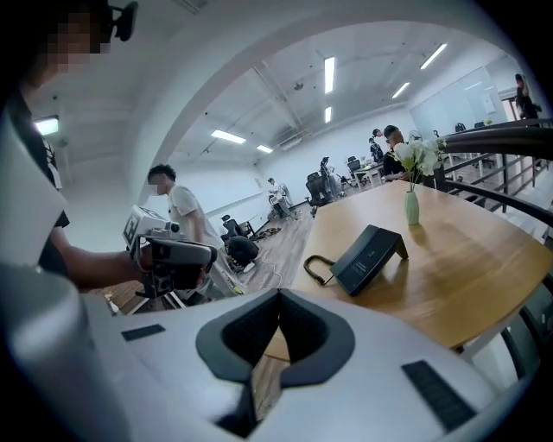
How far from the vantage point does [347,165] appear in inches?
165.17

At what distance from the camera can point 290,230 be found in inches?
136.83

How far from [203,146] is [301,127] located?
375.1 cm

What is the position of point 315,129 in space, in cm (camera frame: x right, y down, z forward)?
(147.0, -374.9, 444.1)

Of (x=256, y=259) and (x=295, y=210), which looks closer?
(x=256, y=259)

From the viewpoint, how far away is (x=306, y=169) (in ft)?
16.426

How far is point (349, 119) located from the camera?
390.7 centimetres

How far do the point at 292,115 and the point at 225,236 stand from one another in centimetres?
438.1

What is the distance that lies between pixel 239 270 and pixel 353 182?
15.621ft

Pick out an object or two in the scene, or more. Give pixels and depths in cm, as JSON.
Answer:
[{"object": "phone", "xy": [369, 257], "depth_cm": 28.7}]

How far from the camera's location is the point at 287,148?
16.679 feet

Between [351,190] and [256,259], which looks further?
[351,190]

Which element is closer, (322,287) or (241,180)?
(322,287)

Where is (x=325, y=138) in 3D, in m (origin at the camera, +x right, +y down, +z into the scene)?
(1.848, -3.407, 4.500)

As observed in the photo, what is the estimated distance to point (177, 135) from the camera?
3.442 feet

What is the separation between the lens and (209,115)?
6.787 feet

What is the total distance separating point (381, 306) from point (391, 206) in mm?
582

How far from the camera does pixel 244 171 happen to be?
4983 mm
